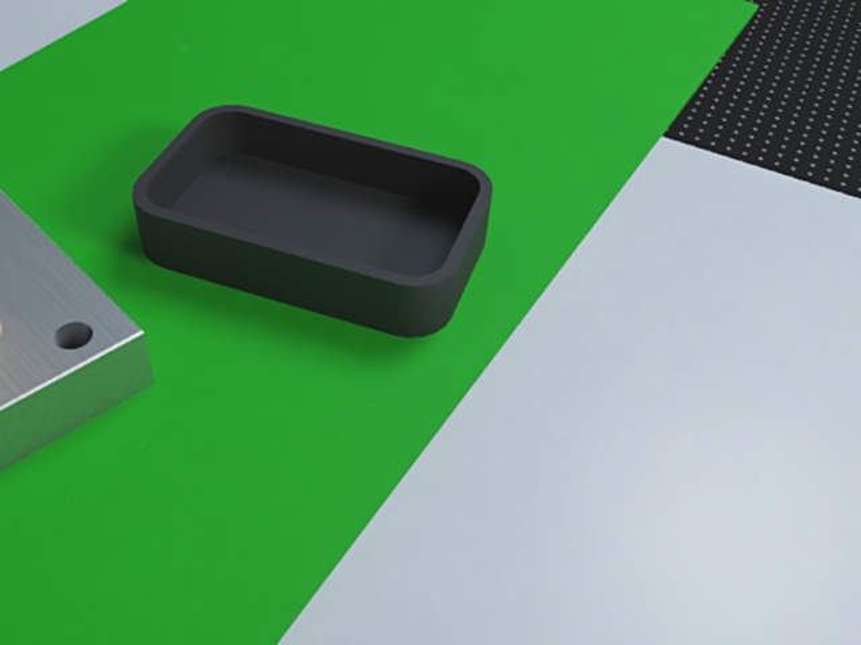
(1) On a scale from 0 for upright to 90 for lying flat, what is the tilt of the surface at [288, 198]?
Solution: Around 90°.
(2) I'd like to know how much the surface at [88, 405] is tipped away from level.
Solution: Around 90°.
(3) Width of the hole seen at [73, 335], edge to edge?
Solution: Around 0.010m.
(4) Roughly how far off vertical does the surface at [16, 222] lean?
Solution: Around 90°.
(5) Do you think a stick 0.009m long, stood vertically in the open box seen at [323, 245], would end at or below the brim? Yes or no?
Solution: Yes.
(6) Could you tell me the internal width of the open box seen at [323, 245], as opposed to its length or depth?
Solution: Around 0.055m.
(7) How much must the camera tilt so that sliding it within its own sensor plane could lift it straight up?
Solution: Around 46°.
